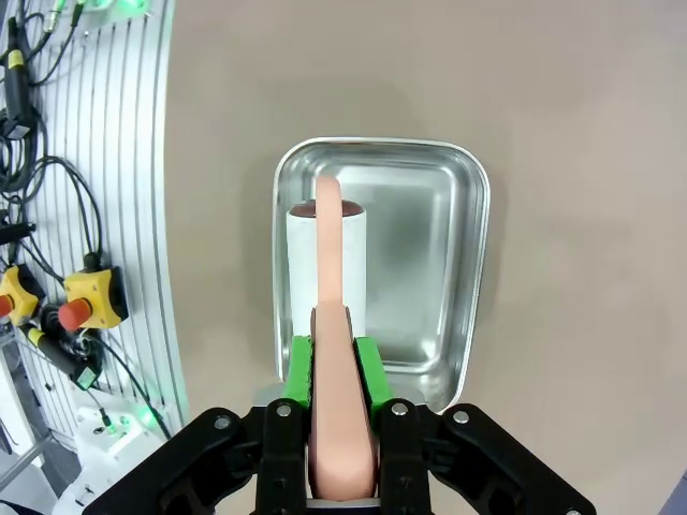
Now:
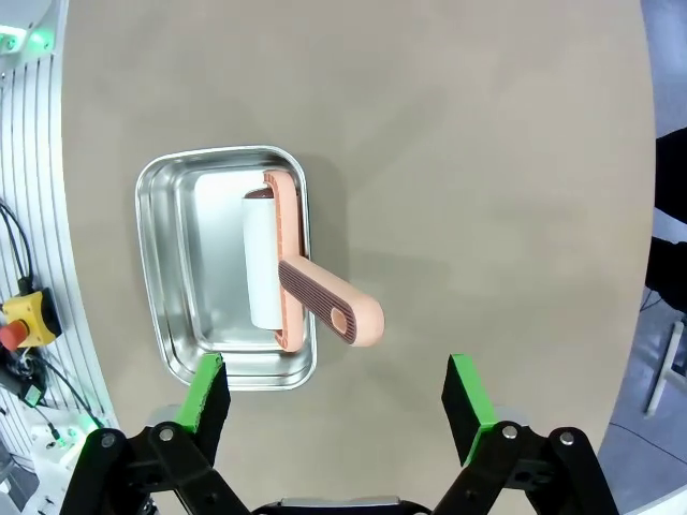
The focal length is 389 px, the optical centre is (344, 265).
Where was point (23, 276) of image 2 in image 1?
[90, 251]
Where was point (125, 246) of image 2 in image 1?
[236, 235]
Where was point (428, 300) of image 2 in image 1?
[569, 331]
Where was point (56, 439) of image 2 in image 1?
[106, 425]
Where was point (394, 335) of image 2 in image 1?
[528, 364]
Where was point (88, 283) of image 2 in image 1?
[183, 273]
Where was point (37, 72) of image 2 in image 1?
[126, 33]
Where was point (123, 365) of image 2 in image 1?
[213, 368]
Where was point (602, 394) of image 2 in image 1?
out of view
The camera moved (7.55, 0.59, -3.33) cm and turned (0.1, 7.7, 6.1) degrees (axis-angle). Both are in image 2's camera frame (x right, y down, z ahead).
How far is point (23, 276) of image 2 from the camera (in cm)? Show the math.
In image 1: (90, 251)
Lens distortion: too large to triangulate
Estimated depth ≈ 46.4 cm
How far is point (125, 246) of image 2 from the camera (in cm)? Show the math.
In image 1: (236, 235)
Lens distortion: too large to triangulate
Estimated depth ≈ 32.0 cm
